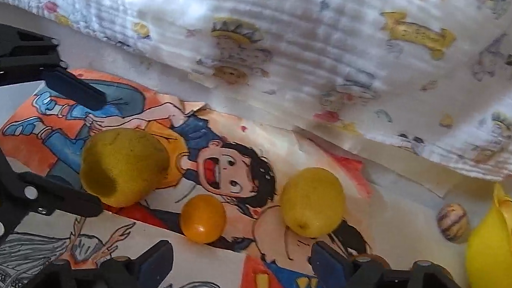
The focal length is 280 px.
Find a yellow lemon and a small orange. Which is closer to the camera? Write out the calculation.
Yellow lemon: pixel (313, 198), depth: about 20.9 cm
Small orange: pixel (202, 220), depth: about 18.3 cm
Compare the depths: 18.3 < 20.9
Closer: small orange
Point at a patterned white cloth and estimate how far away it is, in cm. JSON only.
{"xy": [396, 32], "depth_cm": 16.0}
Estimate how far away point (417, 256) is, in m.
0.27
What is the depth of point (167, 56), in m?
0.21
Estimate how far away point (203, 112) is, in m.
0.29
